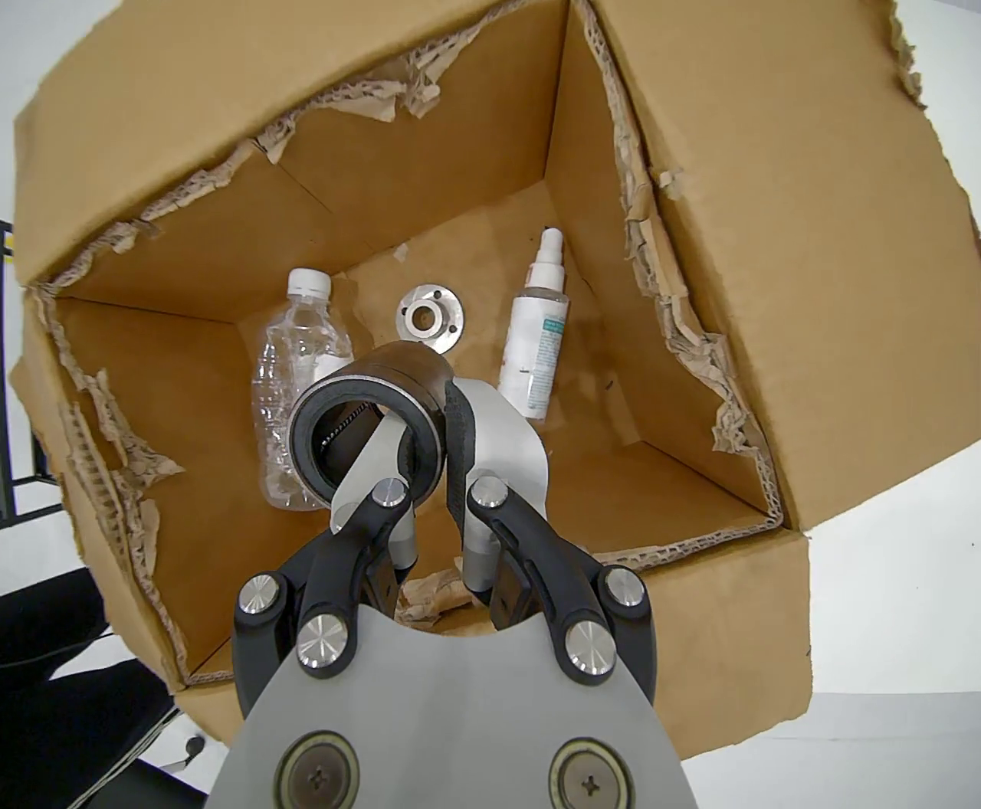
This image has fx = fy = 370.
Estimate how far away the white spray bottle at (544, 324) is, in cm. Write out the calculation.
Real size ≈ 3.8 cm
Edge pixels: (510, 318), (563, 328)
Apparent size = √((563 - 510)² + (328 - 318)²) = 54 px
Depth = focal length · real size / apparent size = 370 · 3.8 / 54 = 26.0 cm
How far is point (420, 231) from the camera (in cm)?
29.8
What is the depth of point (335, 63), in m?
0.150
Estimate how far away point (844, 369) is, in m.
0.124
